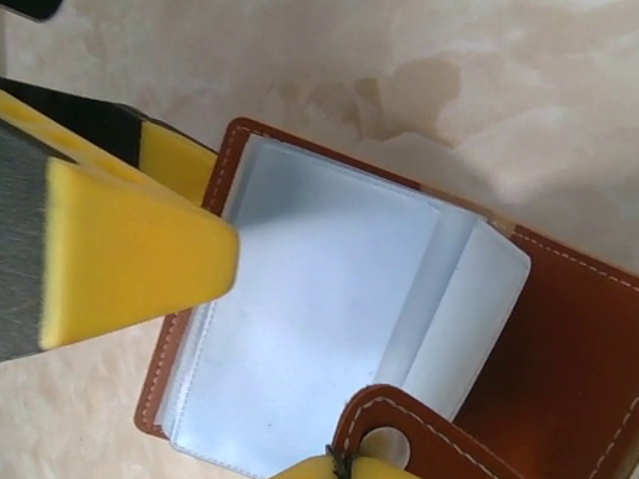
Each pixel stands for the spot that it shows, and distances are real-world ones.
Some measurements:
Query: From point column 115, row 267, how far is point column 229, row 160? Roughly is fine.
Result: About 5 cm.
Query: the depth at point column 280, row 13? Roughly is fine.
Result: About 23 cm.
Query: what is distance of point column 115, row 267 to the camera
Roughly is fine.
Result: About 11 cm.
Query: Distance of point column 422, row 435 from the lens? Roughly is fine.
Result: About 9 cm.
Query: Using depth, how far is point column 21, row 462 from point column 422, row 435? Roughly is fine.
Result: About 32 cm.
Query: Is point column 21, row 462 farther from the camera than point column 229, row 160, or is it the other way around?
Result: Point column 21, row 462.
Query: what is distance between point column 244, row 255 and point column 312, row 107
Roughly is fine.
Result: About 9 cm.
Query: What's the depth of point column 312, row 107 in this frame? Roughly is fine.
Result: About 21 cm.
